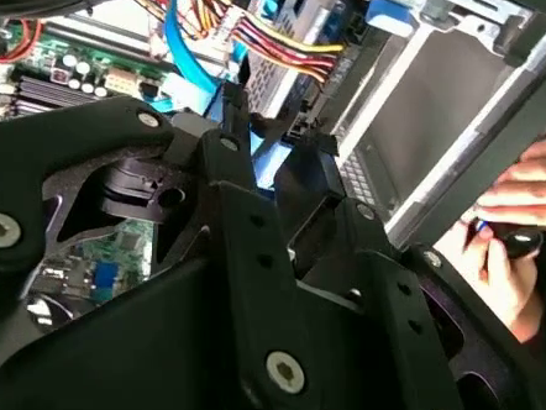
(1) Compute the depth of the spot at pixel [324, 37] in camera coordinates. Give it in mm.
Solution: Around 195mm.
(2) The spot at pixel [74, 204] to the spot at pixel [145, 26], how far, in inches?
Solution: ~10in
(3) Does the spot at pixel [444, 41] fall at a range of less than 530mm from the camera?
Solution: yes
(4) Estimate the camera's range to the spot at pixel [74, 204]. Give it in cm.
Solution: The spot at pixel [74, 204] sits about 10cm away.
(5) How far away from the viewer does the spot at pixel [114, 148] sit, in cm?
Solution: Close to 9cm.
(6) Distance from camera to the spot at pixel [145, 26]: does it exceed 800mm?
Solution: no
